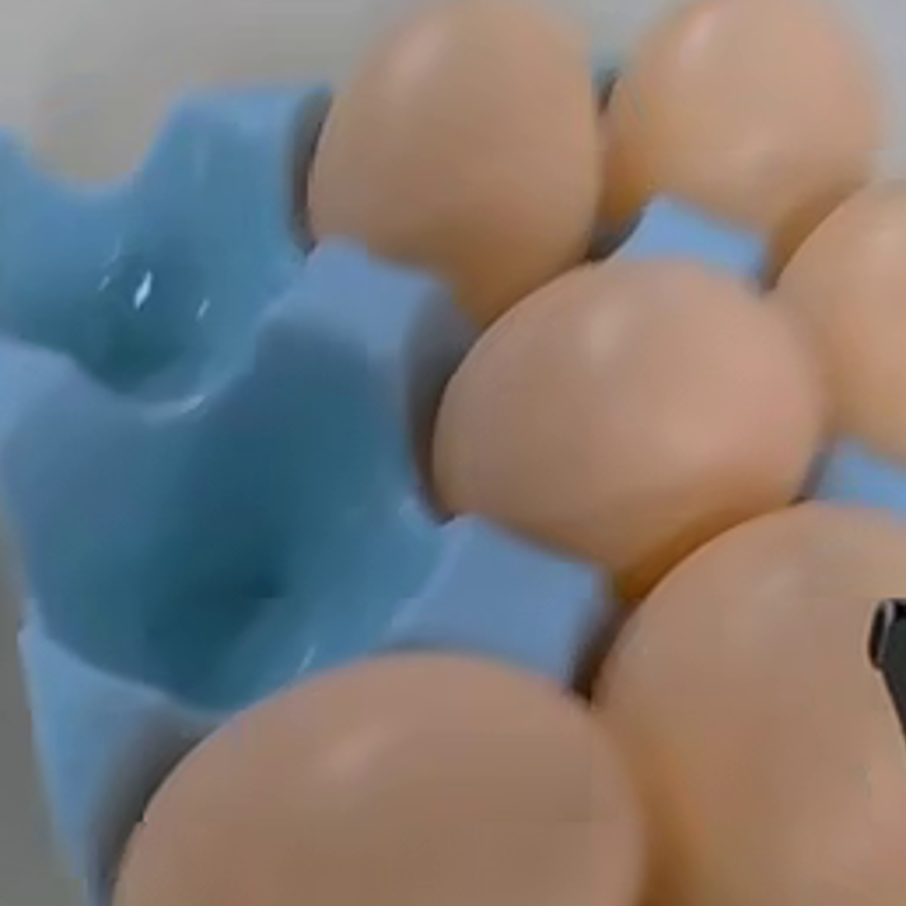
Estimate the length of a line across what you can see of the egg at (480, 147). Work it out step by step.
Real size ≈ 3.7 cm
Edge pixels: (350, 77), (592, 209)
Size in pixels = √((592 - 350)² + (209 - 77)²) = 276 px
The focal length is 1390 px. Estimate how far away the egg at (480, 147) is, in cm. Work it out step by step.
Depth = focal length × real size / size in pixels = 1390 × 3.7 / 276 = 18.6 cm
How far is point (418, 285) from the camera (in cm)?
17.0
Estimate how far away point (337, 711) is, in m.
0.12
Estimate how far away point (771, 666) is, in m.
0.13
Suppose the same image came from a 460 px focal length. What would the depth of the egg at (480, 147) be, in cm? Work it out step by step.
Depth = focal length × real size / size in pixels = 460 × 3.7 / 276 = 6.2 cm
